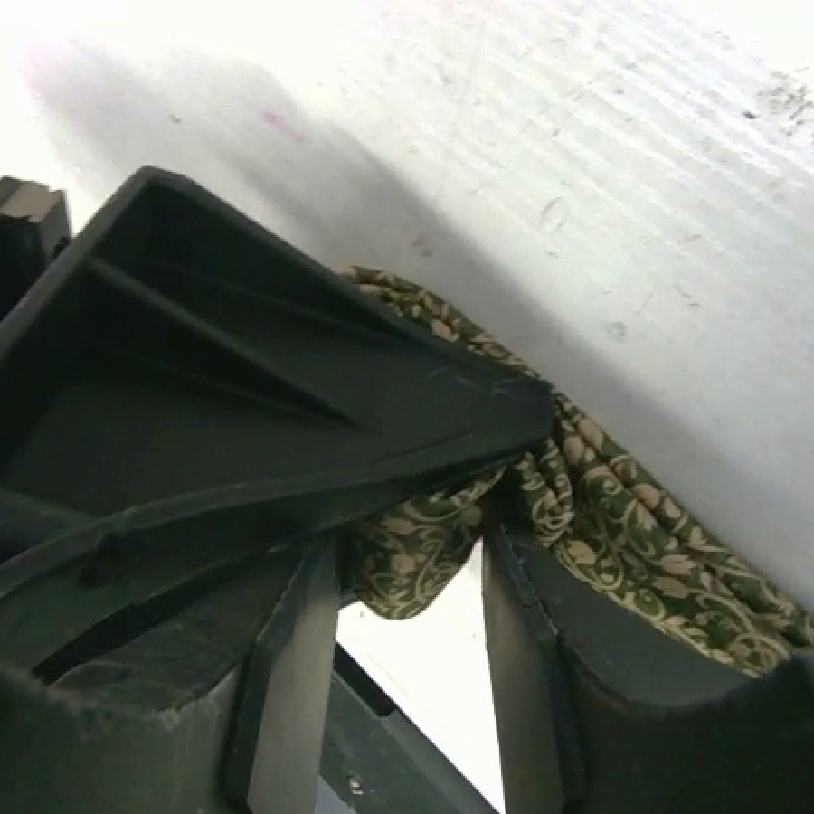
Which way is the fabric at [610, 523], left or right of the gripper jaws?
Right.
